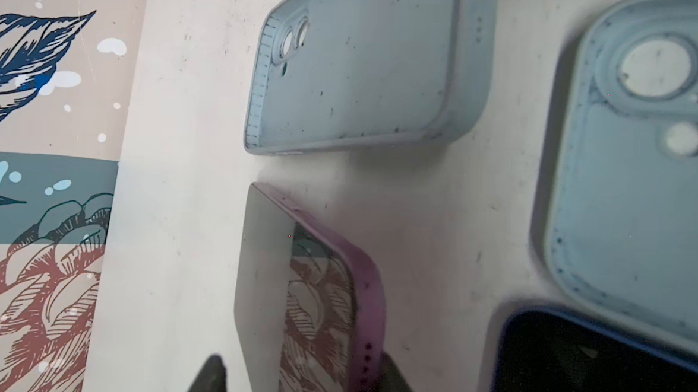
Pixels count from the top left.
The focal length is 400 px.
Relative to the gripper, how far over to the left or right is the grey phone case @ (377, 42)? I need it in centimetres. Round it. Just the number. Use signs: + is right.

3

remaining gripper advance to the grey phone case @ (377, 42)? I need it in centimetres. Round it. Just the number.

7

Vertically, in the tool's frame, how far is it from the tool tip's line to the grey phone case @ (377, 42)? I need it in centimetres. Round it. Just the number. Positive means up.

6

